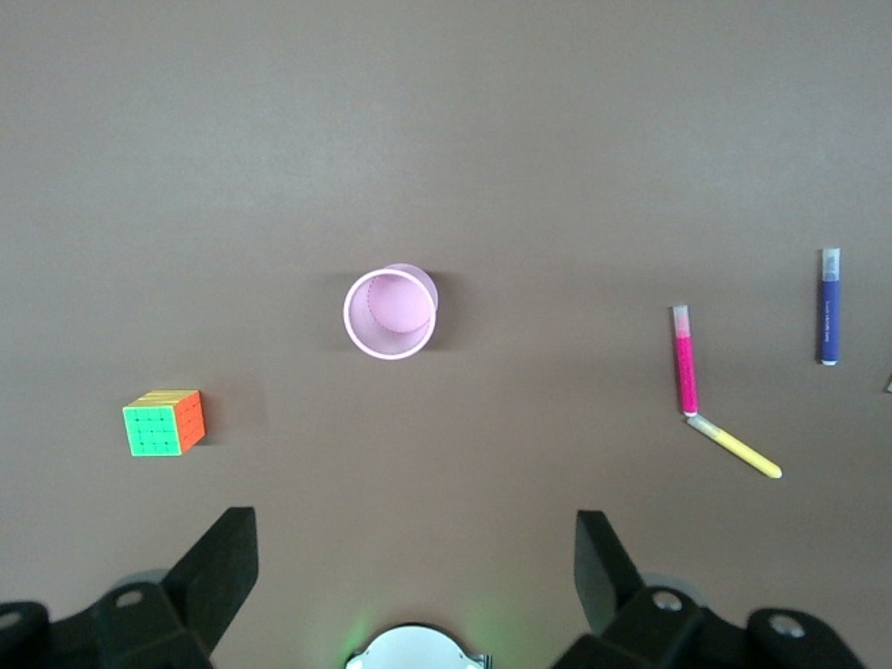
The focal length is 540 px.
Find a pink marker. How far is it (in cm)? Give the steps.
Location: (679, 312)
Opposite edges: (680, 305), (690, 416)
Size in pixels = sqrt((690 - 680)**2 + (416 - 305)**2) = 111 px
Actual size ~ 13.1 cm
Distance from the camera = focal length * actual size / size in pixels = 540 * 13.1 / 111 = 63.7 cm
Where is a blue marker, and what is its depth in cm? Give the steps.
Location: (831, 254)
Opposite edges: (830, 248), (830, 364)
Size in pixels = 364 - 248 = 116 px
Actual size ~ 12.9 cm
Distance from the camera = focal length * actual size / size in pixels = 540 * 12.9 / 116 = 60.1 cm
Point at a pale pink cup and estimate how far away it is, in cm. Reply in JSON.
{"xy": [392, 303], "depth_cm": 61.9}
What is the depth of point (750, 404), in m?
0.63
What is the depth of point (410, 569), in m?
0.70
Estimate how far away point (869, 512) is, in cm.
65.1
